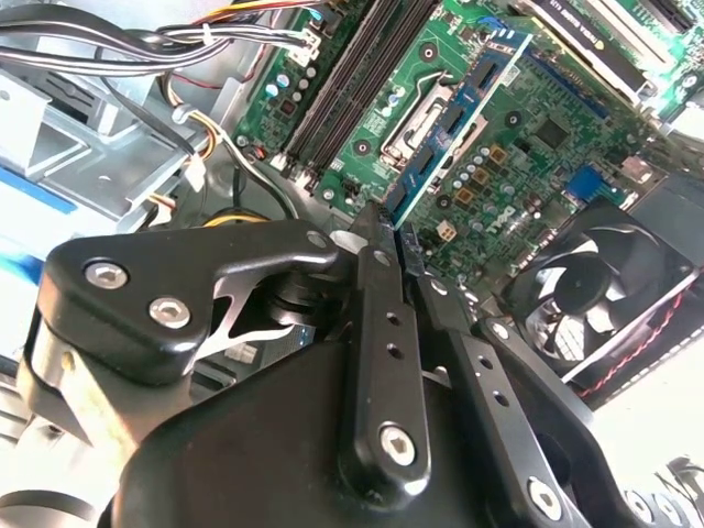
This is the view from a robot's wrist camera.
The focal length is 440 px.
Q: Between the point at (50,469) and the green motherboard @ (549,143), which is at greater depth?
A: the point at (50,469)
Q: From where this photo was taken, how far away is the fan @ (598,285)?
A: The depth is 24.1 cm.
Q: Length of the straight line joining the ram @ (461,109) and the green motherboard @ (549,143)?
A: About 18.8 cm.
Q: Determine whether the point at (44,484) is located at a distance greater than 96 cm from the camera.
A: no
